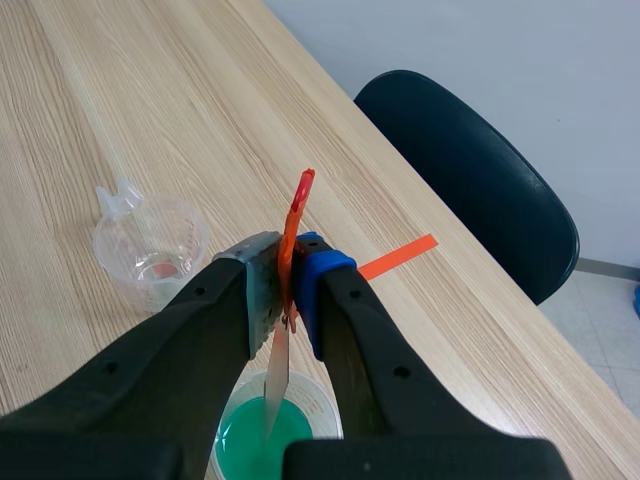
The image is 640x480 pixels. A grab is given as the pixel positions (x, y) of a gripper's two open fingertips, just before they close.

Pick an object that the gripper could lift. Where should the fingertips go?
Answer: [[86, 229], [133, 248]]

